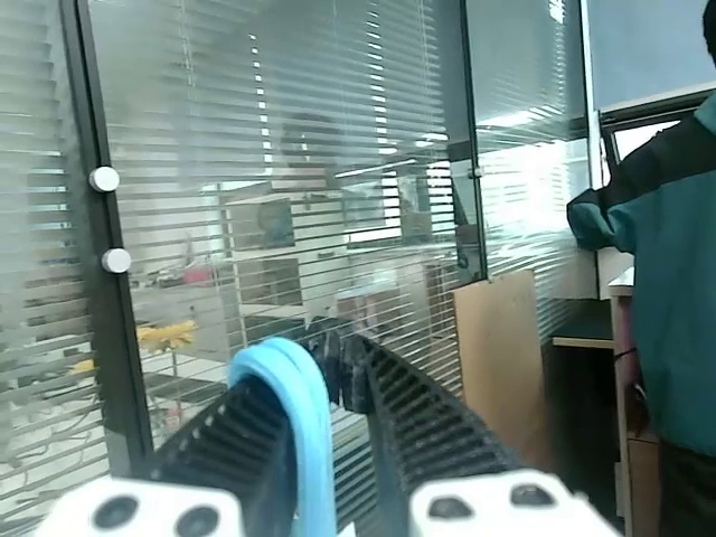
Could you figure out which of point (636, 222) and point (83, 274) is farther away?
point (636, 222)
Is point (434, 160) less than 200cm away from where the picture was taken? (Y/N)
Y.
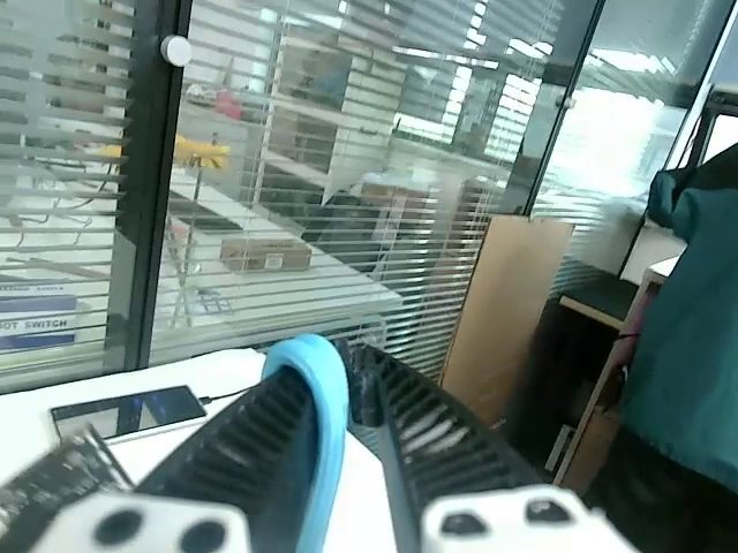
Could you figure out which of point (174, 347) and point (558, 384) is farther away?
point (558, 384)
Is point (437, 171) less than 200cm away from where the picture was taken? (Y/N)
Y.
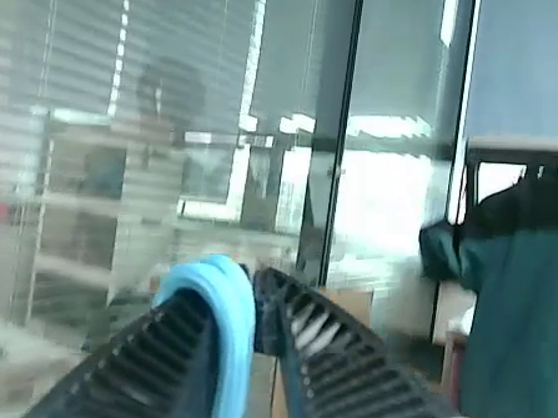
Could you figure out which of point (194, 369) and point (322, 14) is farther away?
point (322, 14)
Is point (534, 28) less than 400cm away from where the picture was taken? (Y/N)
Y.
